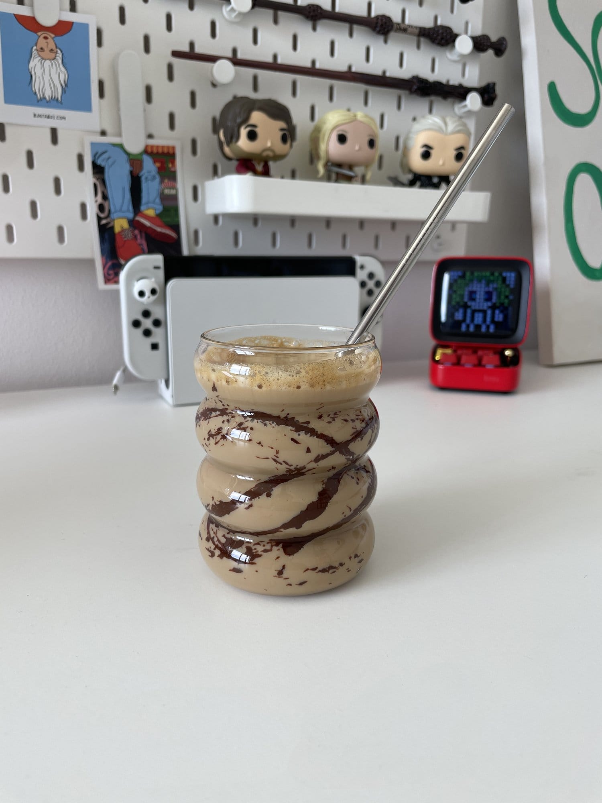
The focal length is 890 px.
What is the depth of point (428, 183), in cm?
80.0
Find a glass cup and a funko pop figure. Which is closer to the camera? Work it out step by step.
Glass cup: pixel (285, 454), depth: about 43.3 cm
Funko pop figure: pixel (255, 133), depth: about 71.8 cm
Comparison: 43.3 < 71.8
Closer to the camera: glass cup
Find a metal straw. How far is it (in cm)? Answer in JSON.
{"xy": [431, 223], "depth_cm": 44.7}
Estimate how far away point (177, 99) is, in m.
0.75
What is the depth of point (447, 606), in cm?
44.2
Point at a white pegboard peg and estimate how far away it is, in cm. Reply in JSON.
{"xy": [131, 101], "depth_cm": 72.8}
